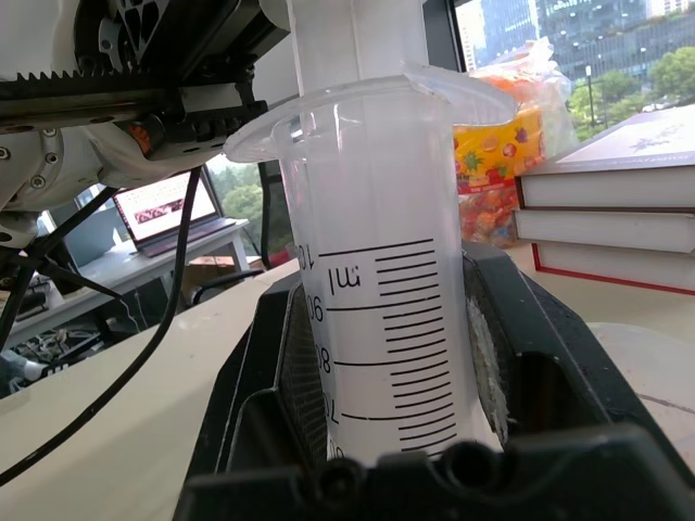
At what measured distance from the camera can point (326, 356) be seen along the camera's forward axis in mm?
85

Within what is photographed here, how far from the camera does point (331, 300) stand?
0.081m

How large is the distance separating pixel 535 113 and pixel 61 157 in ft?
1.322

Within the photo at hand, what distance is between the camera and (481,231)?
47.1 centimetres

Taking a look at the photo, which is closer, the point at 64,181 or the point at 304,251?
the point at 304,251

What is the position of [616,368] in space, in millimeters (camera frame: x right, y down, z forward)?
(39, 16, 60)

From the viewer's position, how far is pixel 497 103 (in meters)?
0.083

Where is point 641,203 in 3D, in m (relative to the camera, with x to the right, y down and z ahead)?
(0.220, -0.041, 0.312)

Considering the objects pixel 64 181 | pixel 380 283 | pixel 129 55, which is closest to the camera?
pixel 380 283

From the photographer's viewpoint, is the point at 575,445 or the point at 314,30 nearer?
the point at 575,445

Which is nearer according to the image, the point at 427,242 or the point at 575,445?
the point at 575,445

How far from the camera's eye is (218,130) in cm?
12.4

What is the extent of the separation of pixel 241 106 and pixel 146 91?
0.028m

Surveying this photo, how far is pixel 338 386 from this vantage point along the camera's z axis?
8.4 cm

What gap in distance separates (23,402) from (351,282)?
55.3 cm

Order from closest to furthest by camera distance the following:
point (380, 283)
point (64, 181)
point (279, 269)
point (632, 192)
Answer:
point (380, 283) < point (64, 181) < point (632, 192) < point (279, 269)

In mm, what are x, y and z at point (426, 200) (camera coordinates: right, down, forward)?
(15, -11, 79)

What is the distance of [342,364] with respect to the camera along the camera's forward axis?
3.24 inches

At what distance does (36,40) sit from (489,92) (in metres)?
0.144

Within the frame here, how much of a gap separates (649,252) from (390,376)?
0.328m

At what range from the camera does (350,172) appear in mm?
76

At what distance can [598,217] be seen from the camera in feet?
1.087
